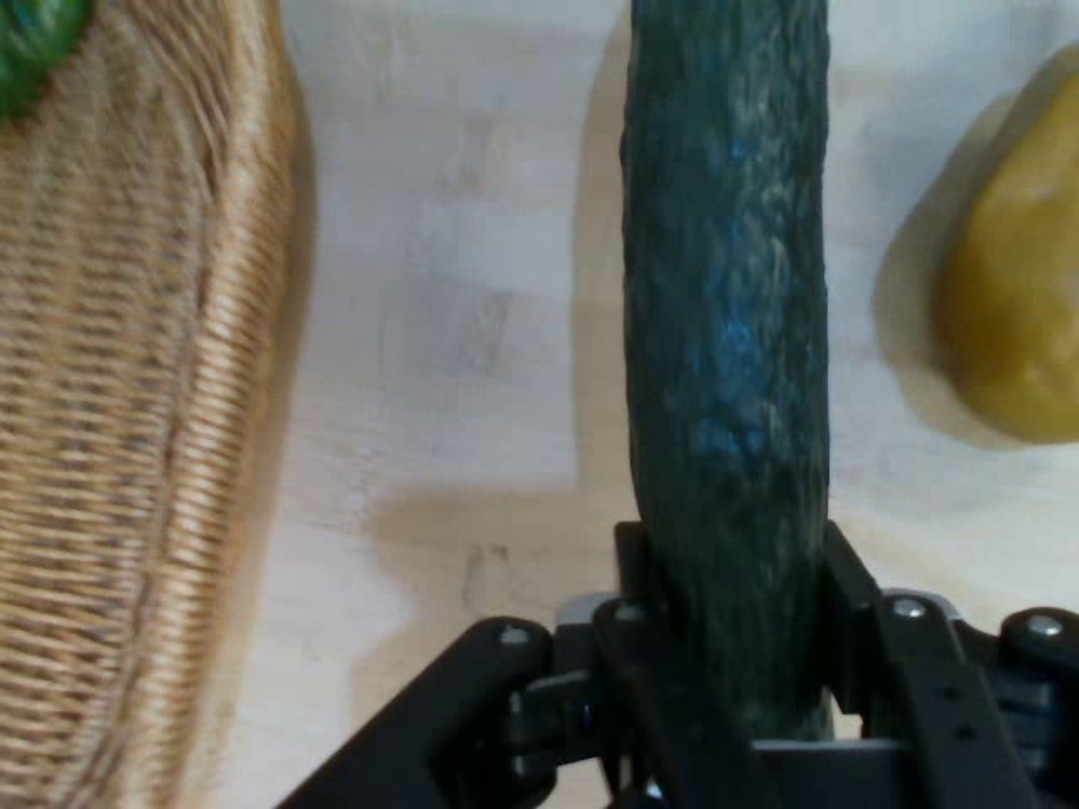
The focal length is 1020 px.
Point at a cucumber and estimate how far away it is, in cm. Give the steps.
Pixel: (725, 135)
Endpoints: (628, 369), (827, 368)
Apparent span = √((827 - 628)² + (369 - 368)²) = 199 px
Real span ≈ 2.9 cm
Distance from the camera = focal length × real span / apparent span = 1020 × 2.9 / 199 = 14.9 cm
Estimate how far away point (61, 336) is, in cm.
28.0
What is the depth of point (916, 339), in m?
0.26
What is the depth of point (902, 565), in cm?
25.9
